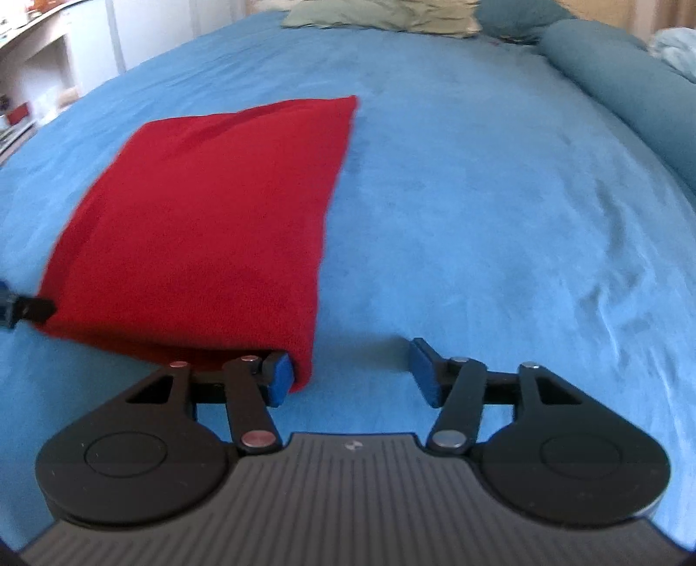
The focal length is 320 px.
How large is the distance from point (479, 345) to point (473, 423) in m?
0.09

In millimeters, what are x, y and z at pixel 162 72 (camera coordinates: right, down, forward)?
(-398, -426, 482)

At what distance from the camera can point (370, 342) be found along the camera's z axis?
144 millimetres

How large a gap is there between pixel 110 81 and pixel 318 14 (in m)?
0.66

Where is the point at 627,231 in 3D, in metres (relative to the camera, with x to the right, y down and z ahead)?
(0.241, -0.041, 0.208)

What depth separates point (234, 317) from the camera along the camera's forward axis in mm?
123

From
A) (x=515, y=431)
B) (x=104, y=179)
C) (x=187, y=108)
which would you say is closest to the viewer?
(x=515, y=431)

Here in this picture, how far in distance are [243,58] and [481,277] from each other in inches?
24.53

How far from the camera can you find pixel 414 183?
223 millimetres

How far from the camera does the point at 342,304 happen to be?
0.511 feet

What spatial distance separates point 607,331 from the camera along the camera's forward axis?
143 millimetres

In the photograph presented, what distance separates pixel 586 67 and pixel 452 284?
0.83 metres

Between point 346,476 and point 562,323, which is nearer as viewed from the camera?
point 346,476

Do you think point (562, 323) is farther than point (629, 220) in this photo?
No

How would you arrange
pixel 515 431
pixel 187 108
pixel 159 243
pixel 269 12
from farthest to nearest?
1. pixel 269 12
2. pixel 187 108
3. pixel 159 243
4. pixel 515 431

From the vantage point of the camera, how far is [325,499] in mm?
44

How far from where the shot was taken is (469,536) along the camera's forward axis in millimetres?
34

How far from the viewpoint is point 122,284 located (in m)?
0.13

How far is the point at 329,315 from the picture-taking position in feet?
0.50

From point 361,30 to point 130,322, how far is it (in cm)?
97.6

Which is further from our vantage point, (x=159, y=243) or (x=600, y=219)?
(x=600, y=219)

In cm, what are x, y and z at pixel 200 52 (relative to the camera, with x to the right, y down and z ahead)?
(-37.5, -54.9, 58.0)

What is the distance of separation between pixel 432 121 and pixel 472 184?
0.12 m
